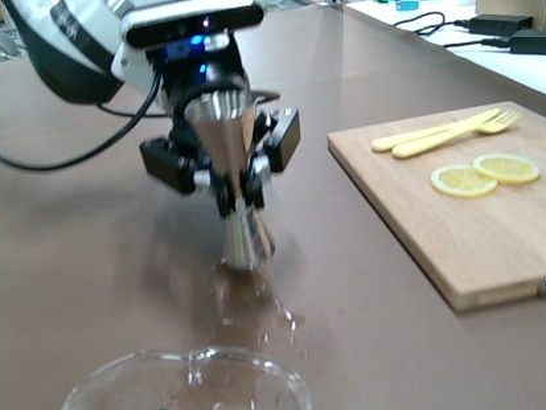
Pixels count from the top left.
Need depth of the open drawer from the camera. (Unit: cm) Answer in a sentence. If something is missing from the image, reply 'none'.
none
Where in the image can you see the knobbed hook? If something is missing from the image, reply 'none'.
none
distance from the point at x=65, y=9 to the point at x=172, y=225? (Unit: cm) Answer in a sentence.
As the crow flies, the point at x=65, y=9 to the point at x=172, y=225 is 21.7 cm.
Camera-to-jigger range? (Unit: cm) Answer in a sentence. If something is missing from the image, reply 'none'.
The jigger lies at roughly 33.8 cm from the camera.
